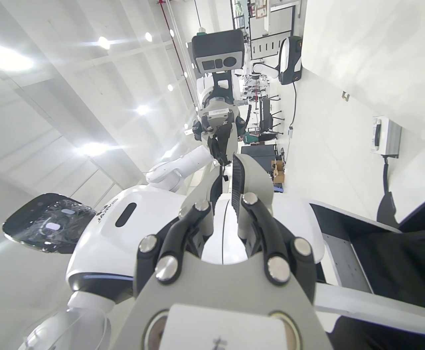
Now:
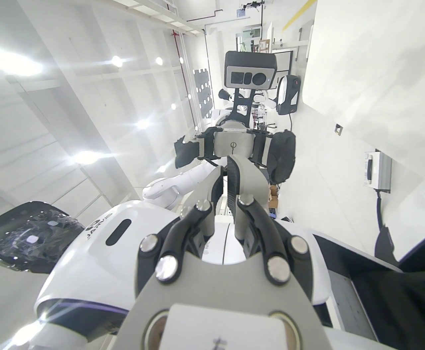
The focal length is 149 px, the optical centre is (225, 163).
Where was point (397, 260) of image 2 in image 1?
[398, 222]
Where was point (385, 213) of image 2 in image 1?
[391, 178]
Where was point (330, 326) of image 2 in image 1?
[324, 282]
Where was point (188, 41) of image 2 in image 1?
[176, 9]
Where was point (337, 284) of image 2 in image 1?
[337, 247]
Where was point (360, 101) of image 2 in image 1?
[358, 58]
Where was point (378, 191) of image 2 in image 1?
[385, 156]
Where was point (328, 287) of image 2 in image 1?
[321, 249]
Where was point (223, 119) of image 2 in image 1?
[208, 96]
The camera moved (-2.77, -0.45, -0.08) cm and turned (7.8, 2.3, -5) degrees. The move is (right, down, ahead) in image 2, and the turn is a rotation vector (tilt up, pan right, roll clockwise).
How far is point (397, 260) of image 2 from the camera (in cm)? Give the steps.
Match in image 1: (398, 222)
Lens distortion: small
Without the rotation = (398, 222) rotated by (-7.8, -2.3, 5) degrees = (389, 259)
Parallax in x = 389 - 397 = -8 px, too small to triangulate
Depth by eye: about 48.6 cm
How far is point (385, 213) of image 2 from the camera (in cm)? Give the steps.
Match in image 1: (391, 178)
Lens distortion: small
Without the rotation = (391, 178) rotated by (-7.8, -2.3, 5) degrees = (380, 212)
Parallax in x = 380 - 385 = -5 px, too small to triangulate
Depth by eye: about 93.4 cm
